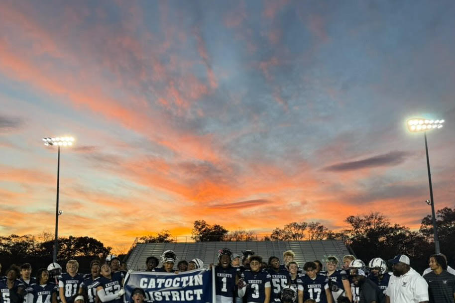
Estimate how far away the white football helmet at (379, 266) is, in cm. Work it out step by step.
Edge pixels: (368, 265), (387, 265)
Actual span ≈ 33.1 cm
Span in pixels = 387 - 368 = 19 px
Focal length ≈ 380 px
Distance = focal length · actual span / span in pixels = 380 · 33.1 / 19 = 662.0 cm
